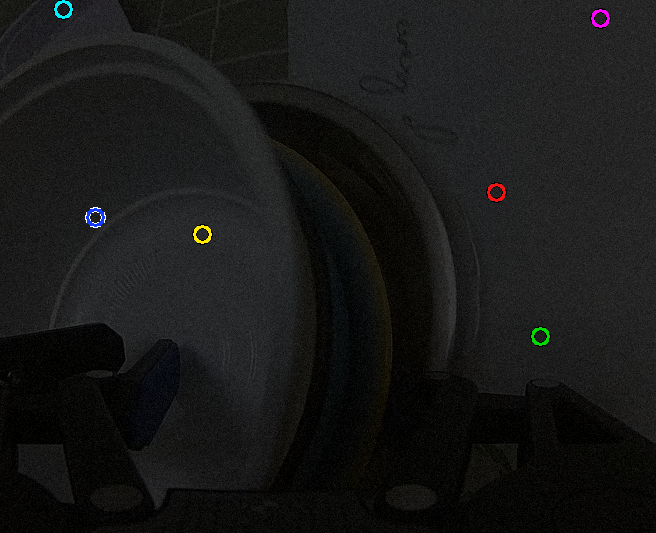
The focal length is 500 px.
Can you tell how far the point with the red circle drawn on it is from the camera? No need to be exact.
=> 20 centimeters
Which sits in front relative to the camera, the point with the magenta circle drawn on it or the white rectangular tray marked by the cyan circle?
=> the point with the magenta circle drawn on it
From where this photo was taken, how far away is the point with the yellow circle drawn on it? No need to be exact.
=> 14 centimeters
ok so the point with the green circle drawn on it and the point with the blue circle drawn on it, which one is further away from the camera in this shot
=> the point with the green circle drawn on it
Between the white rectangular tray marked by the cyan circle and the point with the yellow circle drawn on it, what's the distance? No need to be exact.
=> 31 centimeters
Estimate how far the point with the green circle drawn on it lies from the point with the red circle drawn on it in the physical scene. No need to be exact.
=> 6 centimeters
